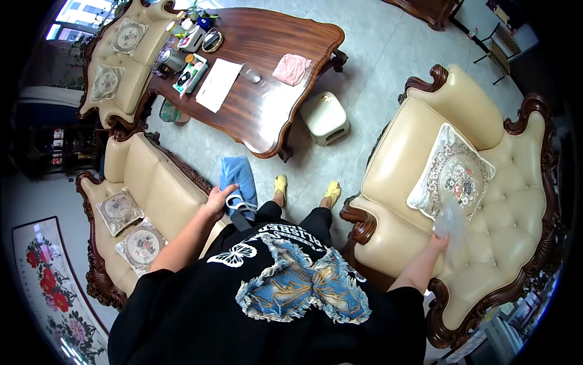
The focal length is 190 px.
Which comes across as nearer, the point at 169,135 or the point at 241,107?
the point at 241,107

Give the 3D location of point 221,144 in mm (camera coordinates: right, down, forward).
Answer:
(-590, -317, 1556)

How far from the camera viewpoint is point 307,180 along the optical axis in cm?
139.5

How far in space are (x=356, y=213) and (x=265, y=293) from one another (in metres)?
0.86

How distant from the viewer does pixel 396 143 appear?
77.0cm

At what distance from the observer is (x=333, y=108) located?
1.00 metres

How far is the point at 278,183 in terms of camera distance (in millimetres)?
1389

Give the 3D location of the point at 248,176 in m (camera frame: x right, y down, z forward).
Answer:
(-0.117, -0.011, 0.542)

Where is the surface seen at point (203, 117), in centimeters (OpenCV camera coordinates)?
(-52.5, -38.6, 102.1)

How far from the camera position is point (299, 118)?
1.23 m

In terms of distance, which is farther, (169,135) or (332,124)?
(169,135)

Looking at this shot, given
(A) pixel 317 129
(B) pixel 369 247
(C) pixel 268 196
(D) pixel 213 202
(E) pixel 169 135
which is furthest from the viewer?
(E) pixel 169 135

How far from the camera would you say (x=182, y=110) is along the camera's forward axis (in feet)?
3.56

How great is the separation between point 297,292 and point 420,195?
79.0cm

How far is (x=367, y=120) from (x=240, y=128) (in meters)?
0.89

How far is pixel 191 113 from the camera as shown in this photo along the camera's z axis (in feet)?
3.48

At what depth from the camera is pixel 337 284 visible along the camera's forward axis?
221 millimetres

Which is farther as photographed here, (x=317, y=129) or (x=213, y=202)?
(x=317, y=129)

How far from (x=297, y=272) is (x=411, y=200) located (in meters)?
0.77

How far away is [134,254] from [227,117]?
119.8 cm

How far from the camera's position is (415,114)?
70.8cm

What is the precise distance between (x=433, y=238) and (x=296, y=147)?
1041mm

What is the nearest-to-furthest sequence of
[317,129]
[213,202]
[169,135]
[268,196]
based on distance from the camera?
[213,202]
[317,129]
[268,196]
[169,135]
